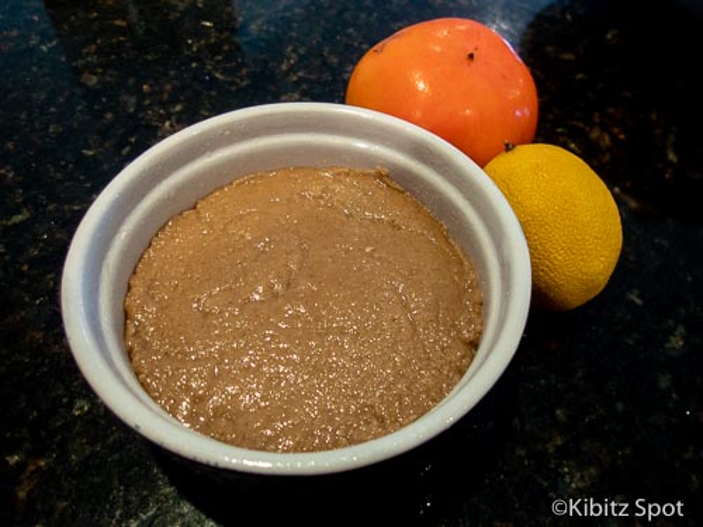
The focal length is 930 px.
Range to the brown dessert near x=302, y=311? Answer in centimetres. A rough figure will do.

31 cm

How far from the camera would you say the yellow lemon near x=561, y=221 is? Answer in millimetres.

325 mm

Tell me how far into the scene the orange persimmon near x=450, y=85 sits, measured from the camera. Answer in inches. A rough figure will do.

14 in

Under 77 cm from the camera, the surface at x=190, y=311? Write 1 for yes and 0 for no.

1

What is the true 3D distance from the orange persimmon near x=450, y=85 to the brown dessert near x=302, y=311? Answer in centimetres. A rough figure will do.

11 cm

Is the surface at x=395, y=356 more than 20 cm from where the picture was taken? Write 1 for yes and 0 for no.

1

